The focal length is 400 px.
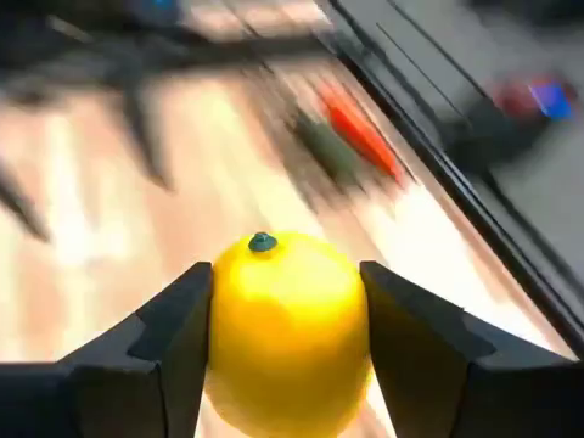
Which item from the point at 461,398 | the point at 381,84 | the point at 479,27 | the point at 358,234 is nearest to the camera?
the point at 461,398

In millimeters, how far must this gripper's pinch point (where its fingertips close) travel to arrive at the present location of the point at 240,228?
319

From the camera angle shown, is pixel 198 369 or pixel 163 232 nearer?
pixel 198 369

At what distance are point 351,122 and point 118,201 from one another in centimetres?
29.7

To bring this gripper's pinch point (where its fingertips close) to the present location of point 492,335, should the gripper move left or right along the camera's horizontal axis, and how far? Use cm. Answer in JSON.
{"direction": "right", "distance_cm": 3.3}

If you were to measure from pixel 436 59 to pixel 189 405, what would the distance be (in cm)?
256.9

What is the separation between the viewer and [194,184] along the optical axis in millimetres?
446

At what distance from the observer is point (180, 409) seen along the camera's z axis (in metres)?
0.072

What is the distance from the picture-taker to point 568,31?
2866mm

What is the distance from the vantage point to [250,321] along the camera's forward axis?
8.9cm

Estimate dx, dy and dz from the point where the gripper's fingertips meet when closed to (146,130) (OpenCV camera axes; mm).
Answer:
(-81, -67, 104)

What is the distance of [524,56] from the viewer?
102.13 inches

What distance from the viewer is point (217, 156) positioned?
0.479 meters

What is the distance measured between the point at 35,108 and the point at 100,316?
30.1 cm

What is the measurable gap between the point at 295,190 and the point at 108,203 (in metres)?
0.208

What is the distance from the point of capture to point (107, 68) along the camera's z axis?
0.211m

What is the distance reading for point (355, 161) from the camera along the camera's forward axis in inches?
18.64

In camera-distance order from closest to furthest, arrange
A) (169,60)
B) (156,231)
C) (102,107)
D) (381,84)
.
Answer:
(156,231)
(102,107)
(169,60)
(381,84)

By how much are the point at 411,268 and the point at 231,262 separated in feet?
1.210

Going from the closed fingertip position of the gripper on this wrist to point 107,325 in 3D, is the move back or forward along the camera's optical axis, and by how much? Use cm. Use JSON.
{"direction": "forward", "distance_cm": 22.4}

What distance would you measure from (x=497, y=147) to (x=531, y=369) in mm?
1746

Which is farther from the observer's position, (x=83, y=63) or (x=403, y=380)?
(x=83, y=63)

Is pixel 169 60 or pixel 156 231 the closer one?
pixel 156 231

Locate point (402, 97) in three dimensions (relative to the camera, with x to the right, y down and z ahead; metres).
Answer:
(0.160, -0.178, 0.596)

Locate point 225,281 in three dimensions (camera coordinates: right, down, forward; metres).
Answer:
(-0.016, 0.015, 0.095)

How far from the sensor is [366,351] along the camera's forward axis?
9.7 centimetres

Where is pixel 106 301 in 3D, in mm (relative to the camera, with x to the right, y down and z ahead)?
(-169, 75, 347)
